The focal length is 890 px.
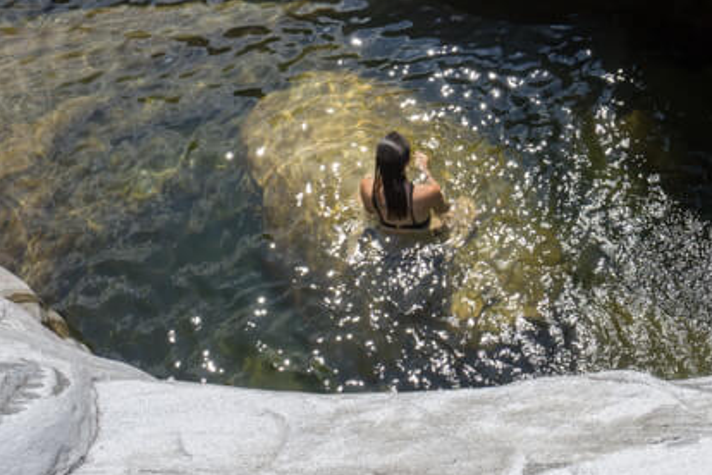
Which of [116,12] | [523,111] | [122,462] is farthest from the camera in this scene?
[116,12]

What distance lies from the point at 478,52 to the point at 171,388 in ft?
16.5

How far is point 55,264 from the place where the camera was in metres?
6.94

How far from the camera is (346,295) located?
648 centimetres

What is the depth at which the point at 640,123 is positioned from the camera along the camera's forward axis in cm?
732

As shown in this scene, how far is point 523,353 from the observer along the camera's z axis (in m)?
5.96

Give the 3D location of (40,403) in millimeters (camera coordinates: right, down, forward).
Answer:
(-1167, 603, 3664)

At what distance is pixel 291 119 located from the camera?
25.6 ft

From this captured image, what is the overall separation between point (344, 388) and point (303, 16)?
440 cm

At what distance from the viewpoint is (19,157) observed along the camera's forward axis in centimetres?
775

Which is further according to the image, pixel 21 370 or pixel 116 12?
pixel 116 12

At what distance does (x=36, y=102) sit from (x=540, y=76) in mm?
4523

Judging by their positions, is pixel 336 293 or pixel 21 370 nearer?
pixel 21 370

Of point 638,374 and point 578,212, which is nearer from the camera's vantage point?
point 638,374

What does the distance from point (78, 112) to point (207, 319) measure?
271 centimetres

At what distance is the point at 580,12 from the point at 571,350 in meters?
4.02

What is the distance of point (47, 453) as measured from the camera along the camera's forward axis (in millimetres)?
3441

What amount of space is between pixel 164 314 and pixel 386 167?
1858mm

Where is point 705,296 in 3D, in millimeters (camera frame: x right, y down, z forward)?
(2444, 417, 6039)

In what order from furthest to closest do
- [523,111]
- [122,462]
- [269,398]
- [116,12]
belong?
[116,12], [523,111], [269,398], [122,462]

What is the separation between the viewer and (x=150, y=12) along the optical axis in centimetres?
926

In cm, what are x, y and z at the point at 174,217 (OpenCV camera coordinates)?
(-137, -18, 718)

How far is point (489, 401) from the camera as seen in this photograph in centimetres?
395
